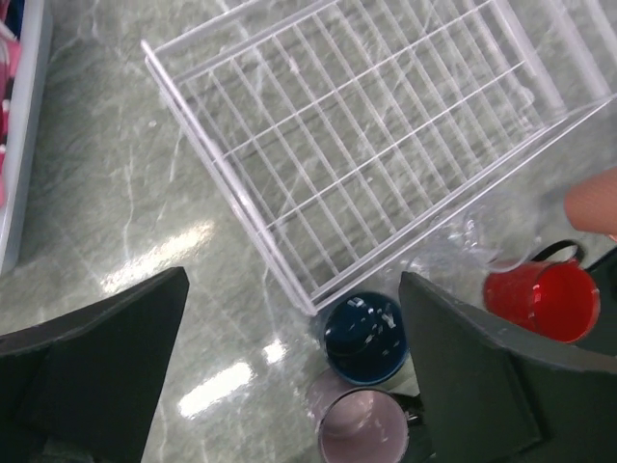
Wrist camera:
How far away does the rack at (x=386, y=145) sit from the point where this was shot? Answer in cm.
46.6
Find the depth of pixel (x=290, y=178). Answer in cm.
44.1
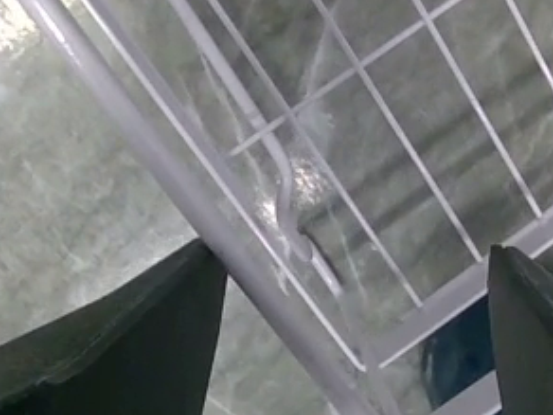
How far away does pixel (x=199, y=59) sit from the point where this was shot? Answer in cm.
27.1
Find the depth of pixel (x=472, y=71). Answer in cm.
28.3
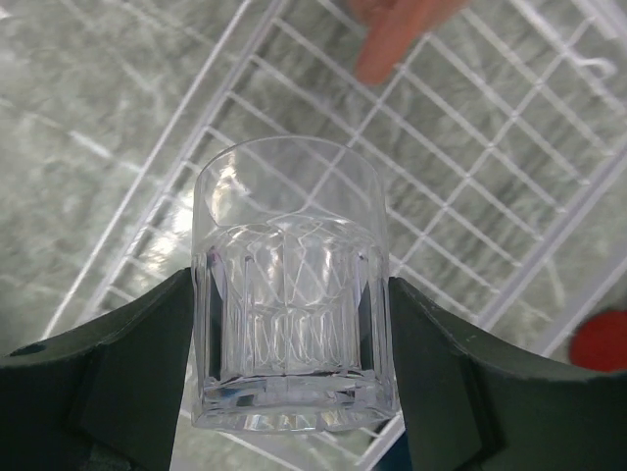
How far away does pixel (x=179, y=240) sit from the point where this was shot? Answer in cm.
31.1
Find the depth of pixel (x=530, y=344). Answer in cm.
37.7
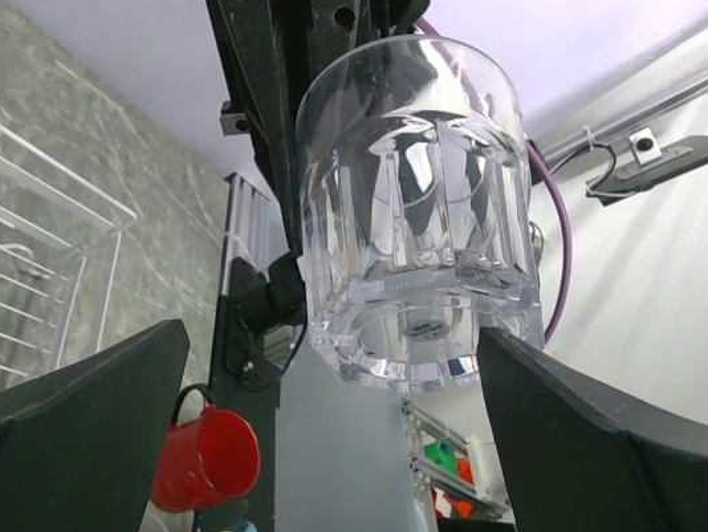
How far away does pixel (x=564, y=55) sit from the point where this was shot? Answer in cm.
85.0
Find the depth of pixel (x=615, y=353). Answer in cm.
165.2
